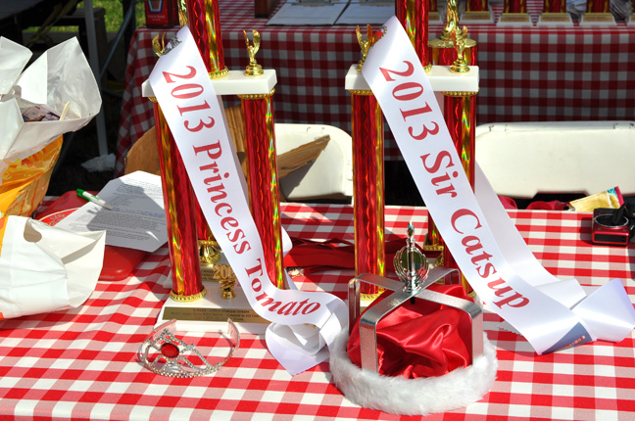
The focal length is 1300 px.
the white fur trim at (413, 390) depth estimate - 2.00 m
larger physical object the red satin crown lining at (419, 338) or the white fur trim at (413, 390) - the white fur trim
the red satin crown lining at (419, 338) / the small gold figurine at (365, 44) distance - 0.50 m
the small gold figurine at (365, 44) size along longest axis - 0.08 m
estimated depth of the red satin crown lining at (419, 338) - 2.03 m
